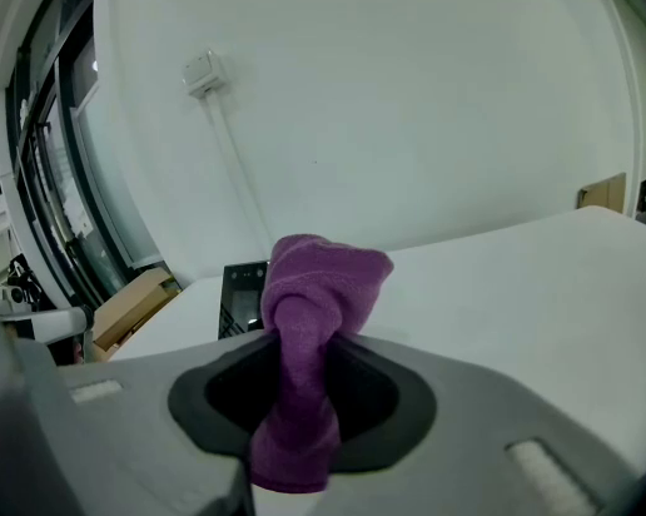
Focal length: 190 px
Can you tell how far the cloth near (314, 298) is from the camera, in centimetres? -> 10.0
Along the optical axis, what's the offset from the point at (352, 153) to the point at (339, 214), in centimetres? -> 6.5
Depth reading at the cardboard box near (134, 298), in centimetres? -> 39.8
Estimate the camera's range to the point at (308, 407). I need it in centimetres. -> 9.1
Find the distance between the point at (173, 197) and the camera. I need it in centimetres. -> 41.0
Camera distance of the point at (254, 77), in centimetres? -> 28.3
